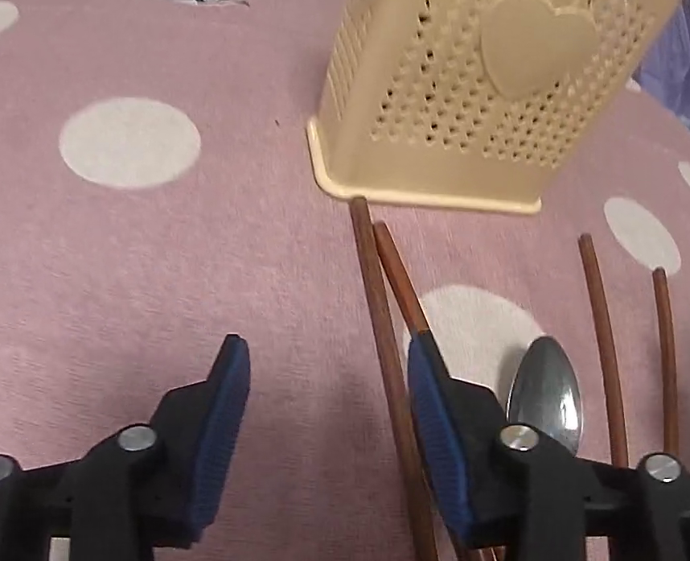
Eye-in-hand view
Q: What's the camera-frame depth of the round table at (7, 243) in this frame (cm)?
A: 16.3
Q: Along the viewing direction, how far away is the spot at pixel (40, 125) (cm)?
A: 20.4
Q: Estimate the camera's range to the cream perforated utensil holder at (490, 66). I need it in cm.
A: 17.8
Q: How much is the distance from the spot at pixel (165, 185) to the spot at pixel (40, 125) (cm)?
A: 8.1
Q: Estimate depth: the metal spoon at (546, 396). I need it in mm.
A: 173
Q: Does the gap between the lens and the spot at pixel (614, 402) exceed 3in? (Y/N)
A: Y
